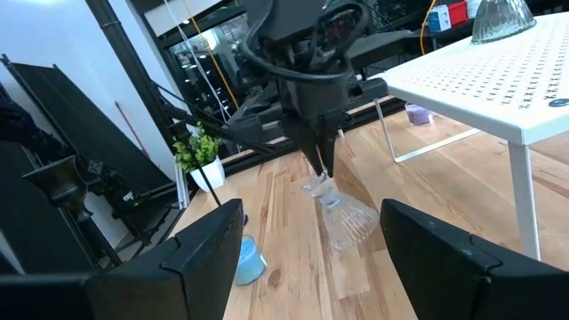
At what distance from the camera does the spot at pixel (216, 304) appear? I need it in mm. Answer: roughly 77 mm
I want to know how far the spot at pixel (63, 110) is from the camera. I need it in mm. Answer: roughly 2191 mm
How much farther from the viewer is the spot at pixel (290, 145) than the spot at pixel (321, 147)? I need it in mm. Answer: roughly 442 mm
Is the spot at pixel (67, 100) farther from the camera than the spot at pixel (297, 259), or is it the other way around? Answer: the spot at pixel (67, 100)
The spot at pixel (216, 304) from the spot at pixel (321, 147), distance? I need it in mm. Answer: roughly 268 mm
